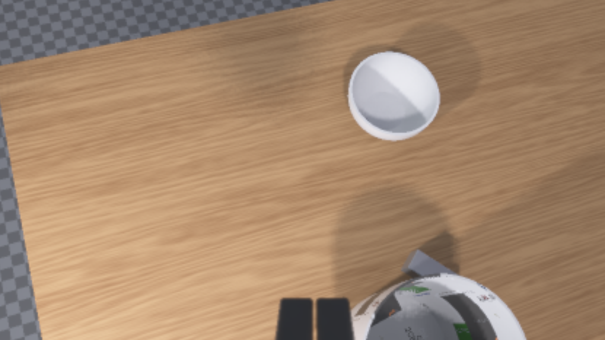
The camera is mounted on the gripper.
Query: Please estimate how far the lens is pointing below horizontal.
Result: 70°
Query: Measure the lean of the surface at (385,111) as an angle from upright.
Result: 90°
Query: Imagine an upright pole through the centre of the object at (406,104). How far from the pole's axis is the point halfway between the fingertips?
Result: 246 millimeters
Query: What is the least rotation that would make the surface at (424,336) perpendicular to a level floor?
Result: 90°
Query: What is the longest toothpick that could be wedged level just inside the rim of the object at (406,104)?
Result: 87 millimeters
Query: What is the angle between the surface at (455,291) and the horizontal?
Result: 88°
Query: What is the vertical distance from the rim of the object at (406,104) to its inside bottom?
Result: 37 millimeters
